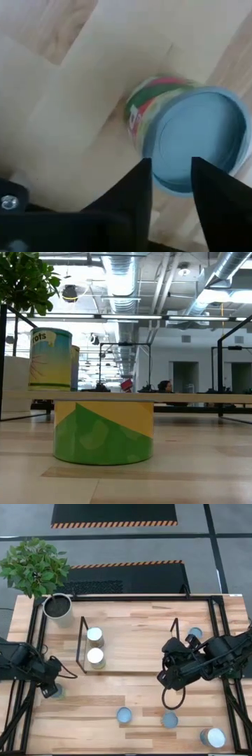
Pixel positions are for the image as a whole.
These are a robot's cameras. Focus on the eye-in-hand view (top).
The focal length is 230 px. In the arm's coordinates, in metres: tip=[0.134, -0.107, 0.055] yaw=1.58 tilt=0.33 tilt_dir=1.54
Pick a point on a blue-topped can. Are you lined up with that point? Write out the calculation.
Blue-topped can: pixel (194, 136)
Where the gripper would land: (162, 156)
Error right in the picture ~ 0.019 m
Error up in the picture ~ 0.008 m
Picture right, in the arm's axes = (cos(yaw), sin(yaw)) = (cos(1.58), sin(1.58)) = (-0.009, 1.000)
Picture up, in the arm's axes = (-sin(yaw), cos(yaw)) = (-1.000, -0.009)
Move = error right * picture right + error up * picture up = 0.019 * (-0.009, 1.000) + 0.008 * (-1.000, -0.009) = (-0.008, 0.019) m
Goal = tip + move = (0.134, -0.107) + (-0.008, 0.019) = (0.126, -0.088) m
Distance to move = sqrt((-0.008)**2 + 0.019**2) = 0.021 m
Lined up (within 0.02 m)? 0.021 >= 0.02, so no
